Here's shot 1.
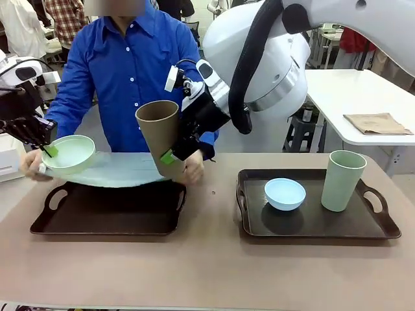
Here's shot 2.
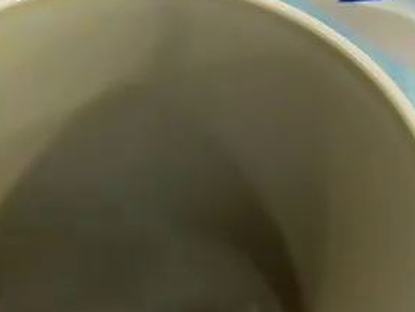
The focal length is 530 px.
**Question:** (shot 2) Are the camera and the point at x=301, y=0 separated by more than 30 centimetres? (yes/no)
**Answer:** Yes

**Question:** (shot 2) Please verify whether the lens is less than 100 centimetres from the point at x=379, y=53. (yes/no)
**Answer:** Yes

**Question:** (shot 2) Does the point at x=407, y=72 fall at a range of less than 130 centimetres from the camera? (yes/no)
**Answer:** Yes

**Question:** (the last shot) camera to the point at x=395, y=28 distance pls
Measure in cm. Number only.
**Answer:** 65.0

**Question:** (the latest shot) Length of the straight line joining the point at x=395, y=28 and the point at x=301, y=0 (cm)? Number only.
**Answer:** 12.9

